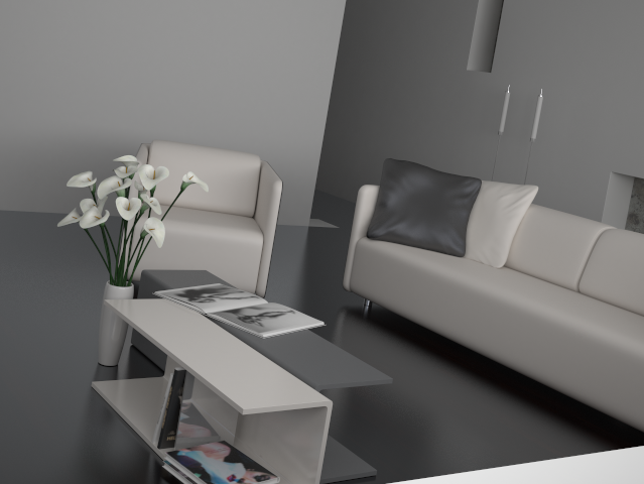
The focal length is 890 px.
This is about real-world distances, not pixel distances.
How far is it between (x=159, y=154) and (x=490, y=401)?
229cm

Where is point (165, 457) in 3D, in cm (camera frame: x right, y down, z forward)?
(-46, 62, 269)

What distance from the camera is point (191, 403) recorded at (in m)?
2.75

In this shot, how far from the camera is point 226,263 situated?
448 cm

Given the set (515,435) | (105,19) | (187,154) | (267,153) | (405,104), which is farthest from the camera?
(405,104)

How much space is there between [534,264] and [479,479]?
12.9 ft

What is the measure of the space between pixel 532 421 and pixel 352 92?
6.03 m

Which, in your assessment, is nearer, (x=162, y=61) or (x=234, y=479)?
(x=234, y=479)

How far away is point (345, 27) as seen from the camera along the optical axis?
9.34m

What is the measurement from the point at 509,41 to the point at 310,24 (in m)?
1.76

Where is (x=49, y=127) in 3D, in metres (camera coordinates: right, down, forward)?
(-1.83, -0.77, 5.90)

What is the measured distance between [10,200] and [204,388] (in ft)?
11.9

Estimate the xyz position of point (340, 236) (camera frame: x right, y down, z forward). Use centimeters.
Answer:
(14, -5, 703)

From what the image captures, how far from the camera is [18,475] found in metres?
2.51

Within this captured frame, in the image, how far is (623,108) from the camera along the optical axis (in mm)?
6432

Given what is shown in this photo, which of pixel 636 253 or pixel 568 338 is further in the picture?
pixel 636 253

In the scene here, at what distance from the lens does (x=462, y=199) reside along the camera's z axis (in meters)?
4.90

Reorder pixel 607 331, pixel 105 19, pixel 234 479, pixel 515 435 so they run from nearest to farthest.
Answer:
pixel 234 479
pixel 515 435
pixel 607 331
pixel 105 19

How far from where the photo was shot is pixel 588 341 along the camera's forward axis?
3.72 m

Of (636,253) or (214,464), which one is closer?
(214,464)

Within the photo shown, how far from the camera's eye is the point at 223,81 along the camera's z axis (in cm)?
651

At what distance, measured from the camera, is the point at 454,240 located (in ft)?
15.8

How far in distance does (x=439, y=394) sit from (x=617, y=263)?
1.20m
